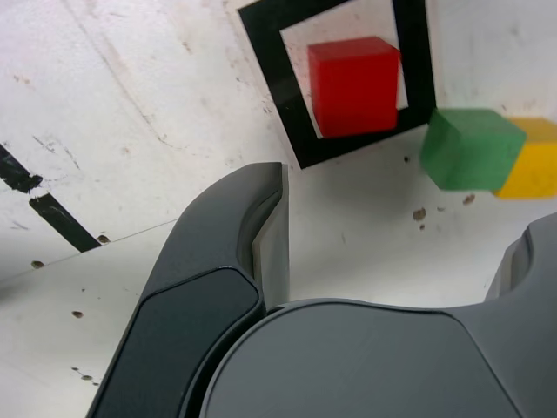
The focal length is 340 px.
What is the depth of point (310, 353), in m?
0.056
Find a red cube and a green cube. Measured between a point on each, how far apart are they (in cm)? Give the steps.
Red cube: at (354, 86), depth: about 16.9 cm
Green cube: at (470, 145), depth: about 18.8 cm
Difference in the image plane: about 7.4 cm
Depth difference = 18.8 - 16.9 = 1.9 cm
Distance = sqrt(difference in the image plane^2 + depth difference^2) = sqrt(7.4^2 + 1.9^2) = 7.6 cm
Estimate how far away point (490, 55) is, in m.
0.201
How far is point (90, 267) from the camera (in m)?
0.284
